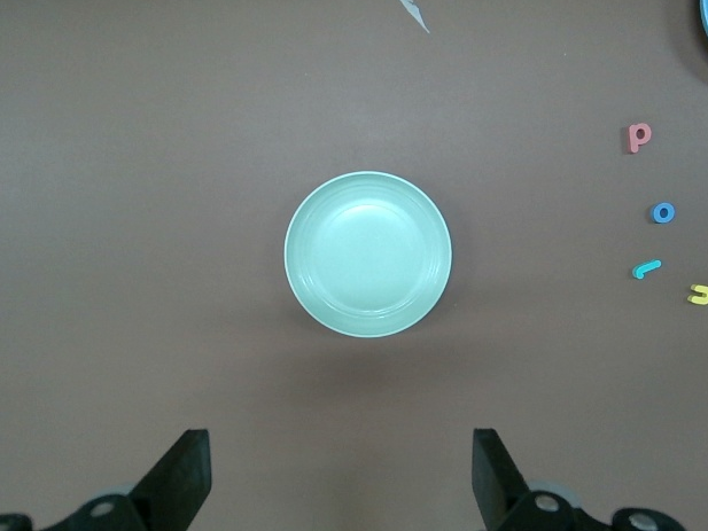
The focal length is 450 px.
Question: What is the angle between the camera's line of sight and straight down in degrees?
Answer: 9

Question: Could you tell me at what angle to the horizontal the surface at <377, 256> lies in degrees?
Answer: 1

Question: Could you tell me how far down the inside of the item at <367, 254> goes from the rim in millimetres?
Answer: 20

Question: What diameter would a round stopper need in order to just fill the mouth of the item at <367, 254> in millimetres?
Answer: 185

